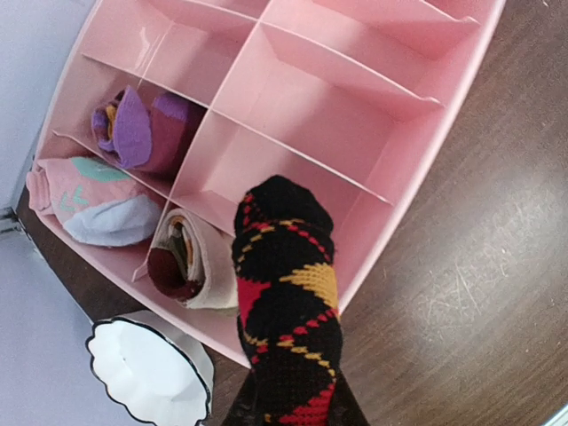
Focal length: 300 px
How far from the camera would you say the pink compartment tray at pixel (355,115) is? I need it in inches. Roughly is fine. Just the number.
8

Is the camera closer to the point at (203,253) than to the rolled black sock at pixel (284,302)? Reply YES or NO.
NO

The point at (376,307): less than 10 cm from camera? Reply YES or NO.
NO

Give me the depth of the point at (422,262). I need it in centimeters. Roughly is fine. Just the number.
23

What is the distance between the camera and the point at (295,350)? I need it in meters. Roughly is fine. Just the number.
0.07

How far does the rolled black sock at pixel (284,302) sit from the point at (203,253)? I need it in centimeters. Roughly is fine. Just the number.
8

